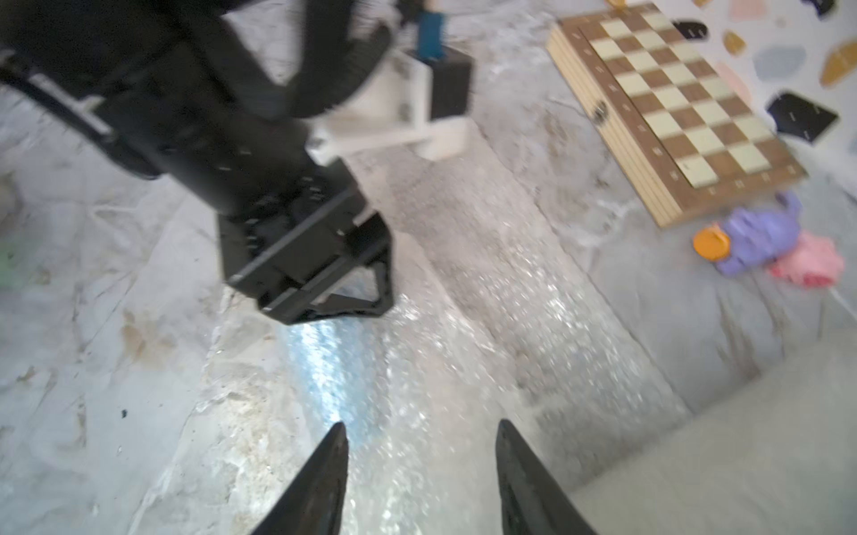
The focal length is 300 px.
Query: Which way, and how far, should the hand shift sideways to be centered on the loose wrap near 463,347? (in inches) Return JSON. Positive means right.
Result: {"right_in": 1.2}
Query: Along the gripper's forward direction, how far do the fingertips have left to the loose wrap near 463,347? (in inches) Return JSON.
Result: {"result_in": 4.6}
